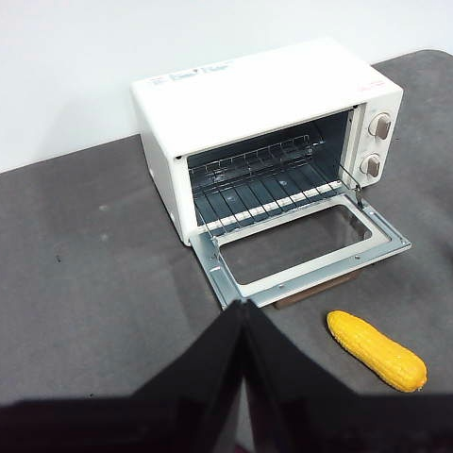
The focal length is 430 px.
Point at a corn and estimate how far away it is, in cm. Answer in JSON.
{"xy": [391, 360], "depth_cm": 50.9}
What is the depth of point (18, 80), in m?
0.74
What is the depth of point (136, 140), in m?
0.90
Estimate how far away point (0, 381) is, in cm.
54.5
